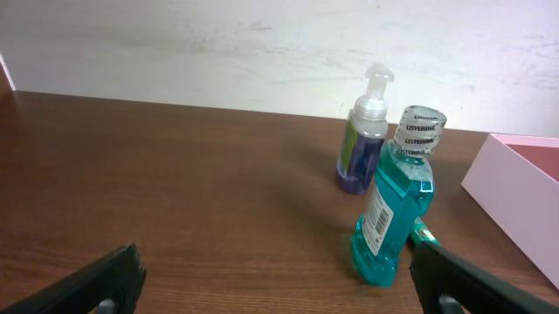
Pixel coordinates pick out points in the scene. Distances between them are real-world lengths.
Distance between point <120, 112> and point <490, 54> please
74.4 cm
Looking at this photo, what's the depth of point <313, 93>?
60.5 cm
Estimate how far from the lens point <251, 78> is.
59.0 cm
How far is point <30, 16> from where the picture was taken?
53.4 cm
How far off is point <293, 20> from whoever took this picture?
53.0 cm
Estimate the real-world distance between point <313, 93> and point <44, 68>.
56.5 cm
